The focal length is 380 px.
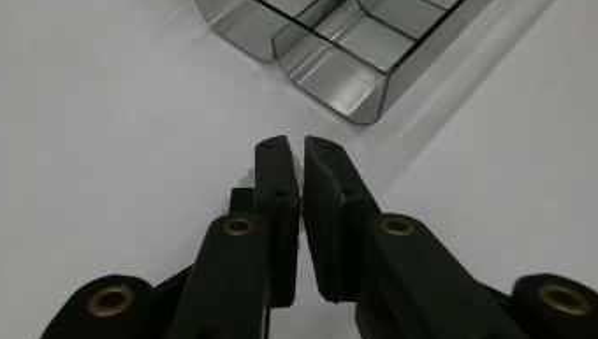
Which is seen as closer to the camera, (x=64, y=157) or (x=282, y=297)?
(x=282, y=297)

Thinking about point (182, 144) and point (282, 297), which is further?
point (182, 144)

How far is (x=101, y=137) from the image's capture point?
7.40 inches

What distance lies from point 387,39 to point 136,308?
18.3 centimetres

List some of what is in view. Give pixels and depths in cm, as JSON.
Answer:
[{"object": "box", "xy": [354, 60], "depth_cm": 14.4}]

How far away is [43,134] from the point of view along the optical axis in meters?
0.191

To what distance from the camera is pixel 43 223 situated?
168 mm

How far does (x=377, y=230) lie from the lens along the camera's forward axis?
75 millimetres

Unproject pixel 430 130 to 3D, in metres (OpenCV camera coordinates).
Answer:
(0.060, -0.018, 0.180)

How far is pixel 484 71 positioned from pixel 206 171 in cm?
14.3

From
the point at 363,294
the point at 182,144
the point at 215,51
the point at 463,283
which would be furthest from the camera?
the point at 215,51

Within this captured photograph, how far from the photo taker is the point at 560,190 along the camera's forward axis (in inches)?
6.48

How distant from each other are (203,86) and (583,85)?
182 mm

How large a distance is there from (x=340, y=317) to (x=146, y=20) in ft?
0.650

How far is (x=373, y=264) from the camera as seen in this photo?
0.237ft

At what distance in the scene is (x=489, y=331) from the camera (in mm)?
52

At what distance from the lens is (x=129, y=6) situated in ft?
0.755

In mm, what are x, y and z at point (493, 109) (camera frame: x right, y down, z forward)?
(89, -28, 183)
